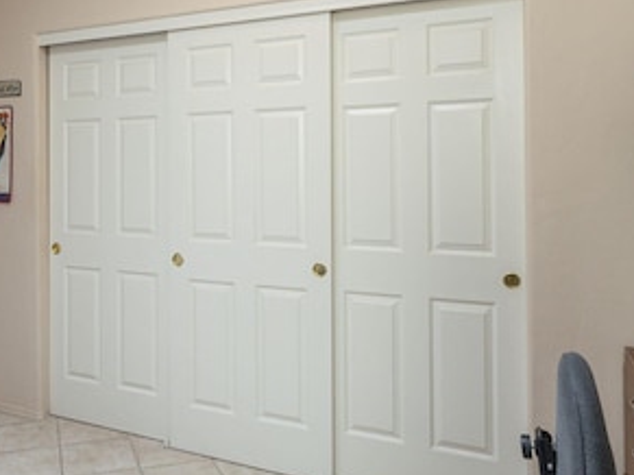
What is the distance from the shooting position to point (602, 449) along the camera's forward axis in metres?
1.33

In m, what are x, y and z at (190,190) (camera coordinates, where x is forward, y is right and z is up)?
(2.87, -0.62, 0.23)

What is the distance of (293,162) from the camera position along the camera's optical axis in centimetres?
270

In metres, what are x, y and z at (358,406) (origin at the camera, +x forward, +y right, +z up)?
(2.78, 0.15, -0.70)

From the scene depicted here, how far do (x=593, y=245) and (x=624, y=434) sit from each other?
2.19 feet

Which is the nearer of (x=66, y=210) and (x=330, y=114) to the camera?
(x=330, y=114)

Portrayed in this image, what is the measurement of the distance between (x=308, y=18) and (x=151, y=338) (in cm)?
175

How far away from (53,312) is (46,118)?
42.3 inches

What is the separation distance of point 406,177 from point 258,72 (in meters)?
0.80

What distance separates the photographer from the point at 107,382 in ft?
10.5

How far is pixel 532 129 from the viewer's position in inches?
93.6

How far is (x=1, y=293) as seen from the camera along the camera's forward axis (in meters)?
3.25

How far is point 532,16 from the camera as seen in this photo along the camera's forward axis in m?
2.32

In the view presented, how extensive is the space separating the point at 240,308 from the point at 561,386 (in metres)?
1.67

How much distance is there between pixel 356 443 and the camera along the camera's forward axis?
9.17 feet

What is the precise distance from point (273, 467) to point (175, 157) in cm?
148

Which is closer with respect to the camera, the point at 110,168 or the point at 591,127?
the point at 591,127

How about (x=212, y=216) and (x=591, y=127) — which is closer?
(x=591, y=127)

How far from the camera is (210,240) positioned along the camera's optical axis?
2.87 m

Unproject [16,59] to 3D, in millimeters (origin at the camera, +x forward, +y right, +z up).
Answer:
(3047, -1651, 972)

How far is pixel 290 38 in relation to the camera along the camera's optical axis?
2622 millimetres
